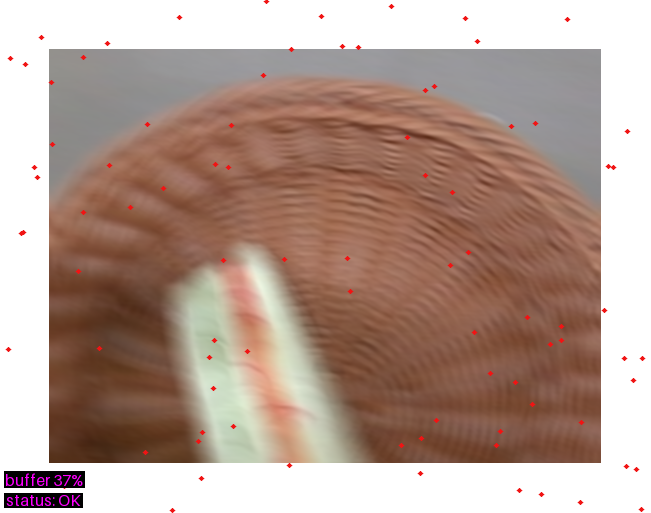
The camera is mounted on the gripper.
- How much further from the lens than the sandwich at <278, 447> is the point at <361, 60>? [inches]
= 3.2
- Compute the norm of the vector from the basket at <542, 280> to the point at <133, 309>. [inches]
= 7.5
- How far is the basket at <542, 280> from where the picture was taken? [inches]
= 14.1
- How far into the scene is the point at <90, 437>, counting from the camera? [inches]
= 14.8
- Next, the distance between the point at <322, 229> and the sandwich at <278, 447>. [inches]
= 4.5
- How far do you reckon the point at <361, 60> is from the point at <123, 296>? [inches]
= 6.2
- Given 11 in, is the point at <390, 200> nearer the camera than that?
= no
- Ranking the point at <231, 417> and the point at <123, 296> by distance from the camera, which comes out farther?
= point at <123, 296>
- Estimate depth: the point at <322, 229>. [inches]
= 14.5
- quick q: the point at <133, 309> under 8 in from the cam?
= no
